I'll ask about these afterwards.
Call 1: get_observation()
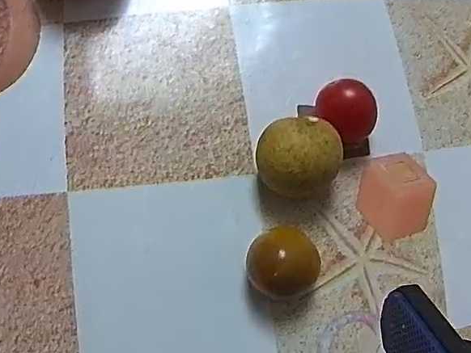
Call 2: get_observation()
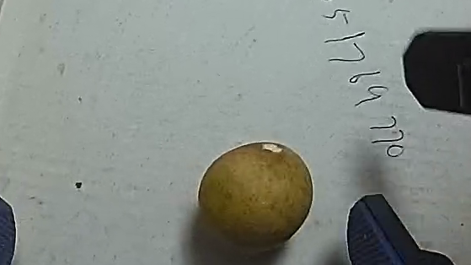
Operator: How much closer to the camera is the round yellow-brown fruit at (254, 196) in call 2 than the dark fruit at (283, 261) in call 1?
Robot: 3.0 centimetres
